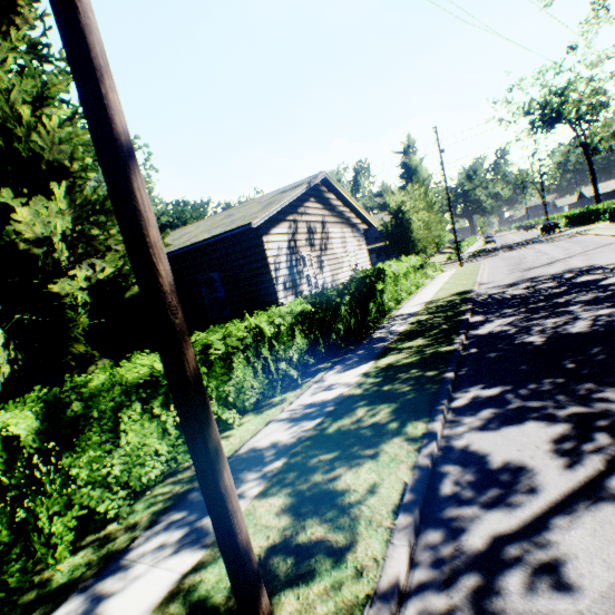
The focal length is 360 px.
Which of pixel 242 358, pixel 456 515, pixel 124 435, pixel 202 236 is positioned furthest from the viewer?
pixel 202 236

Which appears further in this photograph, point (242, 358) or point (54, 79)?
point (54, 79)

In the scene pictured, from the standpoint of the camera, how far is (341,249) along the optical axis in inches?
673

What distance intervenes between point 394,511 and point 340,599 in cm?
110

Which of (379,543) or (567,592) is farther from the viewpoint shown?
(379,543)

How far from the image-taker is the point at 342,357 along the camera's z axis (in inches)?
418

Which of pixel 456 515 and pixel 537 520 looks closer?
pixel 537 520

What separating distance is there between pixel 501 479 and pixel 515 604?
153 cm

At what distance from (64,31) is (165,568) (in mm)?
4532

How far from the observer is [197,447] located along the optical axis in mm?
2045

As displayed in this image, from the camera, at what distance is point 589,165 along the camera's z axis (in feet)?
166

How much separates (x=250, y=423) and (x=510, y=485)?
4997 mm

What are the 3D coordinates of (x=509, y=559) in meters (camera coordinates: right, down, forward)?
(1.72, 2.15, 2.93)

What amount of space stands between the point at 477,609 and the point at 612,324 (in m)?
7.99

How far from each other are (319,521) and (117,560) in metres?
2.38

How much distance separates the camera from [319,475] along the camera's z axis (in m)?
4.69

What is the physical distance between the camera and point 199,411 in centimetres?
203

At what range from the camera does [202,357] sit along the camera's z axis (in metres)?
6.85

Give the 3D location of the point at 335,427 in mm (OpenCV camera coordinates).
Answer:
(484, 2056, 6010)

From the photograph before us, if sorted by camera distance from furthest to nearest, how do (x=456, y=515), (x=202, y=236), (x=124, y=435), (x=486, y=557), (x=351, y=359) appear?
1. (x=202, y=236)
2. (x=351, y=359)
3. (x=124, y=435)
4. (x=456, y=515)
5. (x=486, y=557)

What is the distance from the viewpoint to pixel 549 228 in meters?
53.6

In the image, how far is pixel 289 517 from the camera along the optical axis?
398cm

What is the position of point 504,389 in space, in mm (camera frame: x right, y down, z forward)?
(3421, 1433, 6146)
